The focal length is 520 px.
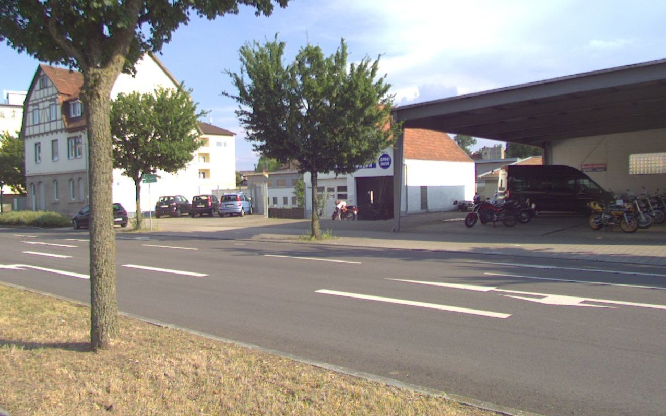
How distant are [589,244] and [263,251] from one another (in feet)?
30.9

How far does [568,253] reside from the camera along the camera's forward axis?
45.6 feet

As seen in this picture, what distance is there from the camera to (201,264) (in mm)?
12705

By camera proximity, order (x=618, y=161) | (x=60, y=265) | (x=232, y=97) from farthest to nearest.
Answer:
(x=618, y=161)
(x=232, y=97)
(x=60, y=265)

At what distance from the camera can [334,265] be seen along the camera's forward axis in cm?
1191

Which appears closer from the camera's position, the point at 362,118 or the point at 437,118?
the point at 362,118

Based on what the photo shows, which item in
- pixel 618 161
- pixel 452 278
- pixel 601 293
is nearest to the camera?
pixel 601 293

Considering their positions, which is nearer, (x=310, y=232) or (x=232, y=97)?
(x=232, y=97)

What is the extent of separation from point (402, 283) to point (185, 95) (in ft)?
66.8

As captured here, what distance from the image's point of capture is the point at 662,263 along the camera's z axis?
11821 millimetres

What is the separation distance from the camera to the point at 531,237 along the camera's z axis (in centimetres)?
1771

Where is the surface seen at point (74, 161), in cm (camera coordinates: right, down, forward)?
(-1861, -329, 3621)

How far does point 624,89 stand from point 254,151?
13.6 meters

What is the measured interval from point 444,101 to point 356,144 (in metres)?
3.96

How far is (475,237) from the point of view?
18.2 m

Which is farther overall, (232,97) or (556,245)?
(232,97)

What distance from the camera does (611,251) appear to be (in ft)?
45.2

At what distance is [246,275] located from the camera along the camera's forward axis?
10.4 m

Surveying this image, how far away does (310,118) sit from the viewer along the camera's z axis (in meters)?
18.4

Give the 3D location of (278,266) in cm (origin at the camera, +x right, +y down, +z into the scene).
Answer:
(-127, 132, 1193)

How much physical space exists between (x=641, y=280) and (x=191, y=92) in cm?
2252

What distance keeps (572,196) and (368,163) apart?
13976 mm

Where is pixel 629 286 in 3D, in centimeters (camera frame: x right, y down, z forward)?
(480, 123, 888)
